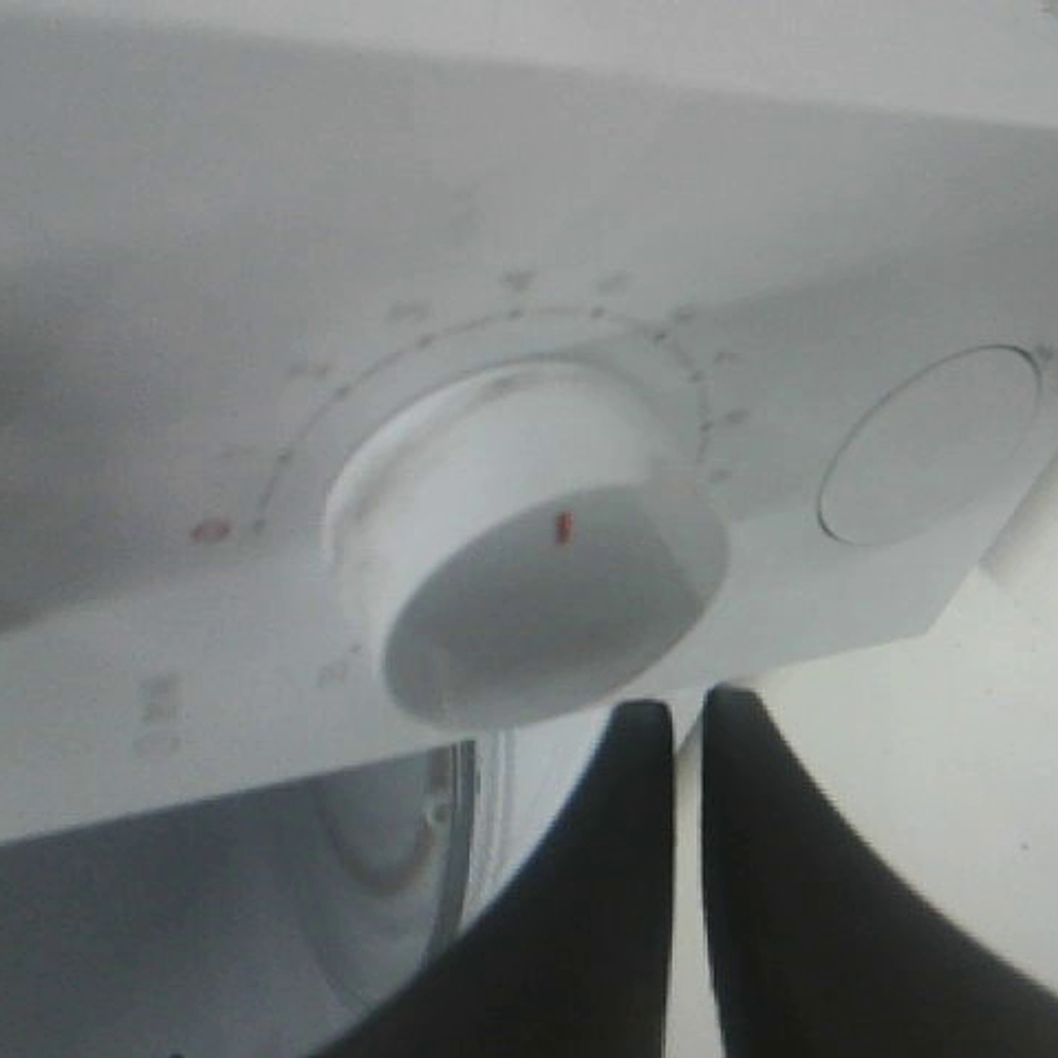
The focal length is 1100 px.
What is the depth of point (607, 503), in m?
0.10
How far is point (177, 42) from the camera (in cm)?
7.1
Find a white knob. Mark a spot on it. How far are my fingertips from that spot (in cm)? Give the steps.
Where the fingertips would meet: at (664, 775), depth ≈ 12.0 cm
White knob: at (525, 545), depth ≈ 9.5 cm
Ahead = object depth - fingertip depth = 9.5 - 12.0 = -2.5 cm
Right of the fingertips ≈ -1.2 cm
Down from the fingertips ≈ -2.6 cm
Straight-line distance = sqrt(ahead^2 + right^2 + down^2) = sqrt((-2.5)^2 + (-1.2)^2 + (-2.6)^2) = 3.8 cm
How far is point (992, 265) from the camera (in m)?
0.12
